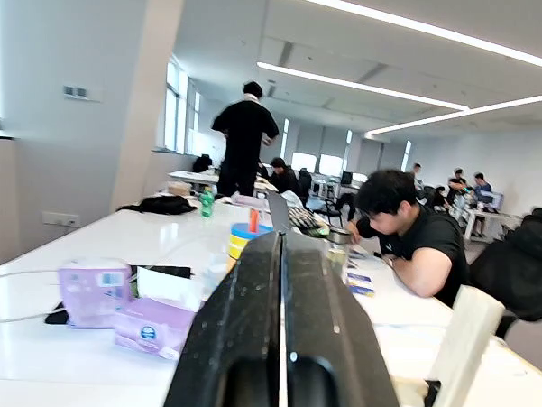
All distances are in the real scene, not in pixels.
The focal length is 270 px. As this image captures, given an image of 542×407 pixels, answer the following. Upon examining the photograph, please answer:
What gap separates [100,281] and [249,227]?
25.9cm

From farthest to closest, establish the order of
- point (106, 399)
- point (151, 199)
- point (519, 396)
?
1. point (151, 199)
2. point (519, 396)
3. point (106, 399)

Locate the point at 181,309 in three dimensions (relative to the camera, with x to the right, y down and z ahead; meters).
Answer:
(-0.151, 0.180, 0.458)

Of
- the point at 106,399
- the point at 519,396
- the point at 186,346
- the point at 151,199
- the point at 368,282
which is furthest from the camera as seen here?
the point at 151,199

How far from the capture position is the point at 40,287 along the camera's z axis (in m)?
0.585

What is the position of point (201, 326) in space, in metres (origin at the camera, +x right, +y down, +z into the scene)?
(-0.015, 0.027, 0.059)

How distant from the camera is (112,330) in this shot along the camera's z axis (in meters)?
0.479

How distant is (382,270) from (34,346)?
3.189 ft

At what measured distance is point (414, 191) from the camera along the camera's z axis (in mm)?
996

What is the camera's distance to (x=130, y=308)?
44.4cm

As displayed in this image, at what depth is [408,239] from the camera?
3.279ft

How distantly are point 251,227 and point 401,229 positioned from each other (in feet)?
2.561

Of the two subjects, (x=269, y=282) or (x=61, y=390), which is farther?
(x=61, y=390)

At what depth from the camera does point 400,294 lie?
31.52 inches

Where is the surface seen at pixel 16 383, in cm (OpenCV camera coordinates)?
(-33.4, 23.7, 34.6)

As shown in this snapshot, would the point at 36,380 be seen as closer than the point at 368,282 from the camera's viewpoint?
Yes

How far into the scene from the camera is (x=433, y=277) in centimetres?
79.5

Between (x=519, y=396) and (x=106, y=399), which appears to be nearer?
(x=106, y=399)

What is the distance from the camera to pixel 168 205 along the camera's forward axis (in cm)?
136.7

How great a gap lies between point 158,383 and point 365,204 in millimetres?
852

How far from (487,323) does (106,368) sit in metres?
0.487

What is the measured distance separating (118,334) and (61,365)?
7.9 centimetres

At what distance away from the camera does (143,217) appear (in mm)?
1270
